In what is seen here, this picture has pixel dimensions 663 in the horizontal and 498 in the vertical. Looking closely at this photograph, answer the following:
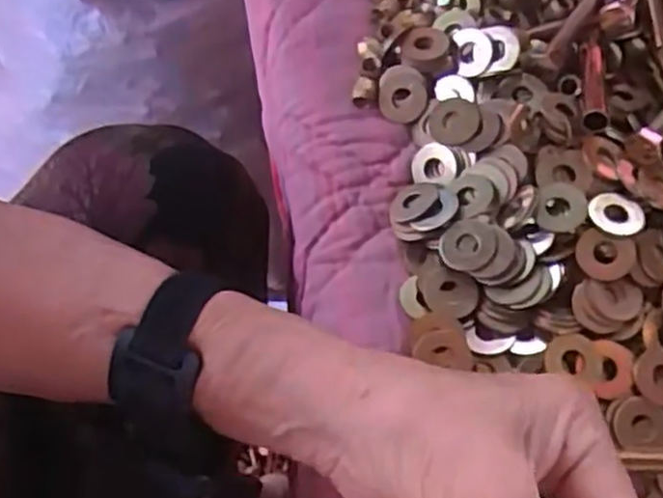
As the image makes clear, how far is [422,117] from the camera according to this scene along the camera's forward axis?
0.379m

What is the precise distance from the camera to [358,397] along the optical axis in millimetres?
248

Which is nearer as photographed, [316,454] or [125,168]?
[316,454]

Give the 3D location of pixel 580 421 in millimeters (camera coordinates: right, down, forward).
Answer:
(81, 56, 247)

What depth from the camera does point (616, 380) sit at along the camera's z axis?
32.5 cm

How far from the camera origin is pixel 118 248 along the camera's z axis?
1.003 feet

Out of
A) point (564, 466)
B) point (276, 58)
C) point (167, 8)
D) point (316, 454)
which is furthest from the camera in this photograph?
point (167, 8)

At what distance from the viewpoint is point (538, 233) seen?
34.1 centimetres

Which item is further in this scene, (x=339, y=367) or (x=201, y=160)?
(x=201, y=160)

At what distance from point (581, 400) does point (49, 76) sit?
0.589 meters

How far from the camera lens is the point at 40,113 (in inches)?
28.03

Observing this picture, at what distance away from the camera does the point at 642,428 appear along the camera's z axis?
32.1 cm

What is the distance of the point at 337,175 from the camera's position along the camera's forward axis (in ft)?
1.215

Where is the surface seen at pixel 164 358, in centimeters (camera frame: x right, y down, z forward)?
(-6.1, 4.0, 27.6)

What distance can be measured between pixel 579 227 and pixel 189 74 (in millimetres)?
451

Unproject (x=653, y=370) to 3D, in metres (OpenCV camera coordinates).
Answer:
(0.138, 0.052, 0.326)

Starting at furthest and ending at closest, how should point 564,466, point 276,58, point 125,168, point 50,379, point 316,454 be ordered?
point 276,58 > point 125,168 > point 50,379 > point 316,454 > point 564,466

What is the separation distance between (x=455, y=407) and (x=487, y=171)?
148 millimetres

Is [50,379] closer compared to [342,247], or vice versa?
[50,379]

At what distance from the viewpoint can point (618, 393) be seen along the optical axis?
1.063ft

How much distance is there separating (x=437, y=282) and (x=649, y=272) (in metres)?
0.093

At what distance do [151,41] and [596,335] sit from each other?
476mm

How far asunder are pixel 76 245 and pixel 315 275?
110mm
